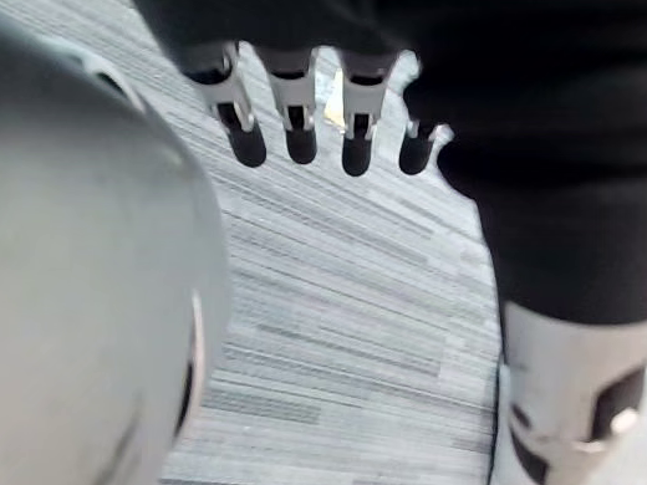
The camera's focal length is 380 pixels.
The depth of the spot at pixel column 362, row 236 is 71.4 centimetres.
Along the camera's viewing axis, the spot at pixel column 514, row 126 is 4.6 centimetres out.
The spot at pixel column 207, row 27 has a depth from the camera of 7.1 centimetres.
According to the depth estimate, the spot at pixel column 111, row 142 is 12.1 centimetres from the camera.
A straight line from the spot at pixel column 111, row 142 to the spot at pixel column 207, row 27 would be 6.7 centimetres long.
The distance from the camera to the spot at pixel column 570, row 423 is 7.6 centimetres.
